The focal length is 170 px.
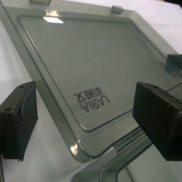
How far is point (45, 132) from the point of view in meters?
0.105

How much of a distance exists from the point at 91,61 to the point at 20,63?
0.069 meters

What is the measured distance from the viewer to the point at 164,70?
23.0cm

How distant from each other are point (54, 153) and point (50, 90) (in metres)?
0.040

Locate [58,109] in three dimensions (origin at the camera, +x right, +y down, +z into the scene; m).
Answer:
(-0.021, 0.012, 0.103)

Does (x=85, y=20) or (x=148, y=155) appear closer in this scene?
(x=148, y=155)

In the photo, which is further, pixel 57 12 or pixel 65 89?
pixel 57 12

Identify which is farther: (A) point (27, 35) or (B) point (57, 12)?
(B) point (57, 12)

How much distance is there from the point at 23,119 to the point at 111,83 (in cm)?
10.2

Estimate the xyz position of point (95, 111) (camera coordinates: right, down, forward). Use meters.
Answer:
(0.003, 0.014, 0.120)

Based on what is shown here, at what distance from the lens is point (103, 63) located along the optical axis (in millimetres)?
168

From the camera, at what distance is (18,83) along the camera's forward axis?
0.354ft

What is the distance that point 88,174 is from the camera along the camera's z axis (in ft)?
0.347

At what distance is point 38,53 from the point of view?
0.422 feet

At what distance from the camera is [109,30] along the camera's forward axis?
20.6 centimetres

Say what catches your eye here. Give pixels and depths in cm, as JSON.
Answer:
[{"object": "lid", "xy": [98, 76], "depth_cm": 15.2}]

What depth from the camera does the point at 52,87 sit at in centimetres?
10.9

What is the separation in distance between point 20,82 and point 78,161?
0.067 metres
